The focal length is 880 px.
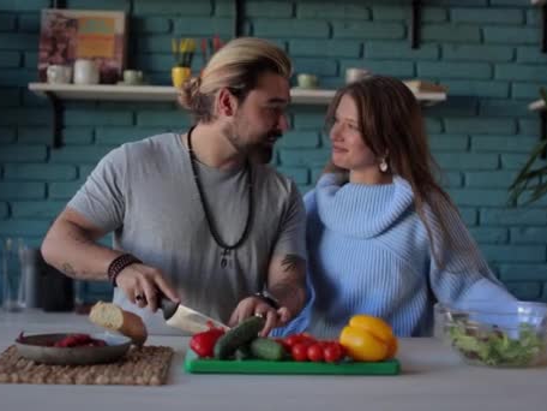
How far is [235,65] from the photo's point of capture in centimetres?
228

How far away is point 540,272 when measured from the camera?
12.2ft

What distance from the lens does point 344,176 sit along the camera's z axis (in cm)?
268

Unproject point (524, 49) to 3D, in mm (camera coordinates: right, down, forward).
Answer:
(1064, -657, 3716)

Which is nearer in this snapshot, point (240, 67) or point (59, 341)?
point (59, 341)

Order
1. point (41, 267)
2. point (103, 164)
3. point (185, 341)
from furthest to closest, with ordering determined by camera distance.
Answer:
1. point (41, 267)
2. point (103, 164)
3. point (185, 341)

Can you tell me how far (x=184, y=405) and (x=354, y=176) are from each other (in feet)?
4.48

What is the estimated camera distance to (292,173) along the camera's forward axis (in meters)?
3.65

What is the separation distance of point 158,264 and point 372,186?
26.3 inches

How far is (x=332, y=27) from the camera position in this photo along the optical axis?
3657 mm

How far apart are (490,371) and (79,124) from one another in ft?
7.93

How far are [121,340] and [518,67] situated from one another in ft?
8.49

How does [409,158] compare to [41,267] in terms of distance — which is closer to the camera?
[409,158]

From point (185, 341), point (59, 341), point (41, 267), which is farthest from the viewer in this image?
point (41, 267)

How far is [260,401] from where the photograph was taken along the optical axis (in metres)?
1.34

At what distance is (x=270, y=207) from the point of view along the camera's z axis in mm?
2311

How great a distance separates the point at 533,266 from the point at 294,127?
1163 millimetres

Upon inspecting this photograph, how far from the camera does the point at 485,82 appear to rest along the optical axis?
12.1 ft

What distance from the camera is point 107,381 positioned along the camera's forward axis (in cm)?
144

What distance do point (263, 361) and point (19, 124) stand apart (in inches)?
93.3

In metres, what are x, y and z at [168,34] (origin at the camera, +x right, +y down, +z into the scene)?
(-0.43, -0.71, 3.63)

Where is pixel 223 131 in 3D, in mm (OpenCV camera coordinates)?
(-130, -193, 2295)

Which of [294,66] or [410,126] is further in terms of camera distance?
[294,66]
